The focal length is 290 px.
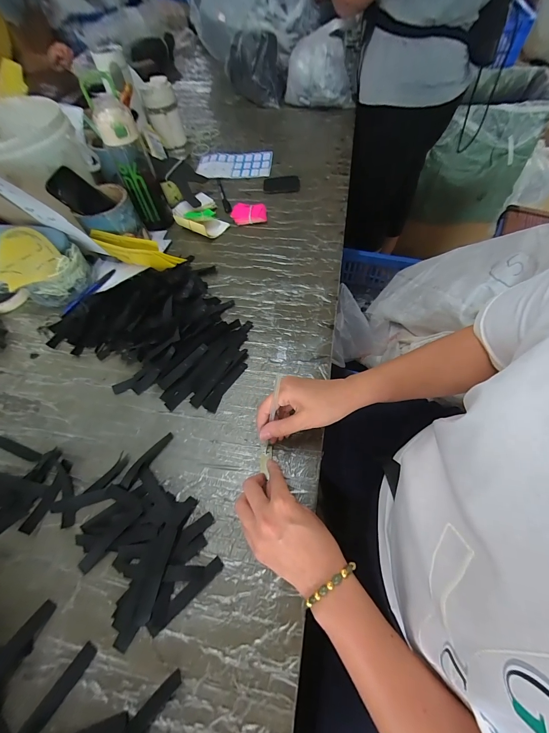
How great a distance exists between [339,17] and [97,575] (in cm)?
132.1

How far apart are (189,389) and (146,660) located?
29.8cm

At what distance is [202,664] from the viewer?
28.7 cm

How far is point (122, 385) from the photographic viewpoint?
46.0 cm

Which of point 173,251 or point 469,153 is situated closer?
point 173,251

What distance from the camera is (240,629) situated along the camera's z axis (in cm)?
29.9

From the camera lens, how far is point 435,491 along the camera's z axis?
0.883ft

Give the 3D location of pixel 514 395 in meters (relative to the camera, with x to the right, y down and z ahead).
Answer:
(0.164, 0.020, 0.201)

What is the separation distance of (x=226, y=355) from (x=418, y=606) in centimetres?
36.2

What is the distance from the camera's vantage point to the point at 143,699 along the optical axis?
0.915 feet

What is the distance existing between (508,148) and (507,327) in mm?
1319

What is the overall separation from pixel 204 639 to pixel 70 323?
50.9 centimetres

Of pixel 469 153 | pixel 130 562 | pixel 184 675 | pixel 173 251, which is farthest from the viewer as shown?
pixel 469 153

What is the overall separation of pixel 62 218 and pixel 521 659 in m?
0.718

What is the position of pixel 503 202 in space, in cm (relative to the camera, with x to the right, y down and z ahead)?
(101.2, -72.5, 129.6)

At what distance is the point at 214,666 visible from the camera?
286 millimetres

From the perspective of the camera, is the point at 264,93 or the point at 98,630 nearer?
the point at 98,630

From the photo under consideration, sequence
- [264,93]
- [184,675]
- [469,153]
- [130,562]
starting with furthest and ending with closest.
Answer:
1. [469,153]
2. [264,93]
3. [130,562]
4. [184,675]

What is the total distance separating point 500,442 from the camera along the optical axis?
197 millimetres

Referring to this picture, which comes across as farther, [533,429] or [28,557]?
[28,557]

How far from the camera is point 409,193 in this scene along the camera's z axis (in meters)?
1.262

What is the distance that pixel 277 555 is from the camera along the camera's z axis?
0.284m

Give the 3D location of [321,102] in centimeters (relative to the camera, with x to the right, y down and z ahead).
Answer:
(14.2, -79.2, 88.1)
